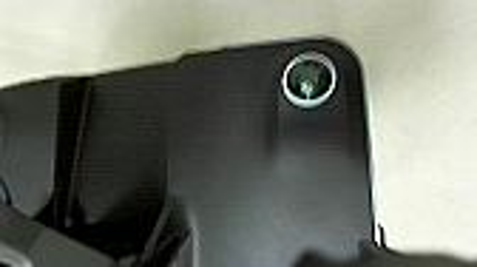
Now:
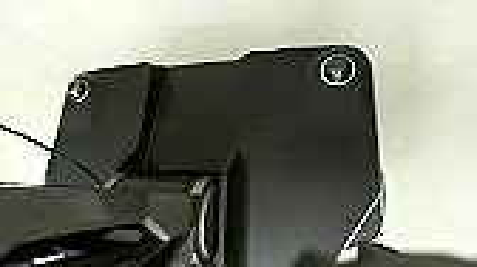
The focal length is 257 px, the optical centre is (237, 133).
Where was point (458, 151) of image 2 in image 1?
out of view
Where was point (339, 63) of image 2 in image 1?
[311, 71]
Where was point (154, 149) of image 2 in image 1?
[80, 191]
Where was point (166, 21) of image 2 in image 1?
out of view
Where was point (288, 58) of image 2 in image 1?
[236, 61]
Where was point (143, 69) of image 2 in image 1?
[51, 86]
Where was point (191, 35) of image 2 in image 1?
[138, 15]
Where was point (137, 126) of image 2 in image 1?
[50, 165]
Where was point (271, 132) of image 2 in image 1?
[217, 176]
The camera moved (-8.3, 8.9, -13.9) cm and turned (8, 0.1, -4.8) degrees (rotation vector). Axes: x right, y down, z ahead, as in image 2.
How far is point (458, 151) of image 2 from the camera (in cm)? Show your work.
Same point in image 1: out of view, so can't triangulate
Estimated depth: about 58.1 cm
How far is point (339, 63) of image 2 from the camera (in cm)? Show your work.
Same point in image 1: (311, 71)
Lens distortion: small
Corrected for the turn = (311, 71) rotated by (-8, -0.1, 4.8) degrees = (312, 114)
Parallax in y = 114 - 63 = 51 px
Pixels from centre = 114 - 133 = -19 px
Depth = (focal length * move down - pixels from centre * move ahead) / parallax = (257 * 8.9 - (-19) * (-13.9)) / 51 = (2287.3 - 264.1) / 51 = 2023.2 / 51 = 39.7 cm
